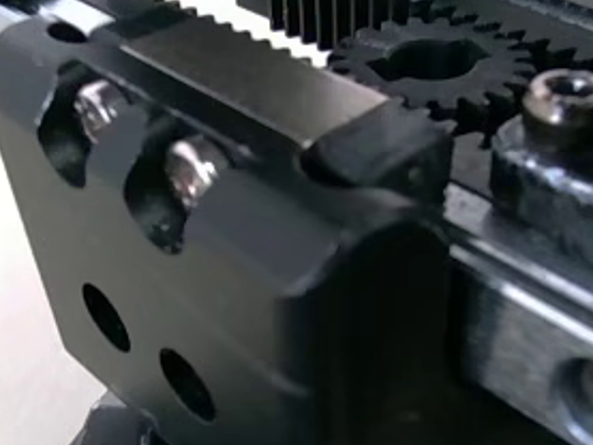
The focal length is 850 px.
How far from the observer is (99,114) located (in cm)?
6.5

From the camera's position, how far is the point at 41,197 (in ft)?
0.23

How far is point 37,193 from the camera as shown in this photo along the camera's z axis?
0.07m

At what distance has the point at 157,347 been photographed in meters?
0.06

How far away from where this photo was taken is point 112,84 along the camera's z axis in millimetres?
65

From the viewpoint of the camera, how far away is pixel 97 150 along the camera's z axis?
0.205 feet

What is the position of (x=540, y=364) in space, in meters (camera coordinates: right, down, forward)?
(0.016, 0.009, 0.055)

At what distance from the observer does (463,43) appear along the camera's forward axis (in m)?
0.07

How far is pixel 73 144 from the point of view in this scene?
6.6cm

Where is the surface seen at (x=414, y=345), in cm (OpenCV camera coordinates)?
(0.8, 0.8, 5.7)

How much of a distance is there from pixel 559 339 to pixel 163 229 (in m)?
0.03

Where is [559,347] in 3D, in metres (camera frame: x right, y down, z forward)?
(0.017, 0.008, 0.054)

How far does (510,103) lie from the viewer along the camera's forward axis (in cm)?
6.5
